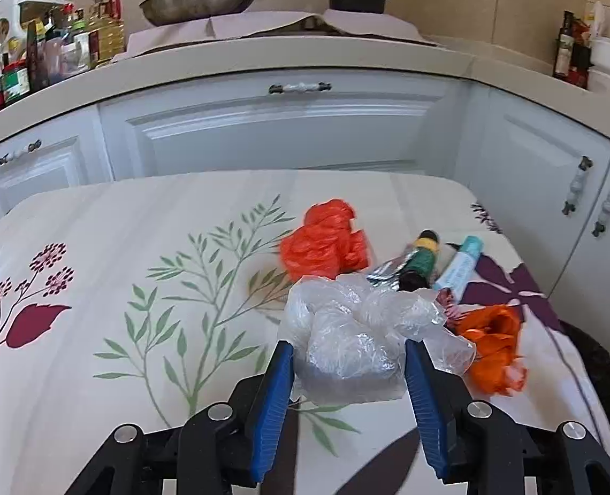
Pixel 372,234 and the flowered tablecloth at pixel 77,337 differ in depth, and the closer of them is the flowered tablecloth at pixel 77,337.
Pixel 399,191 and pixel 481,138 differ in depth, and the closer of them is pixel 399,191.
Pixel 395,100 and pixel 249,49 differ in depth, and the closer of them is pixel 249,49.
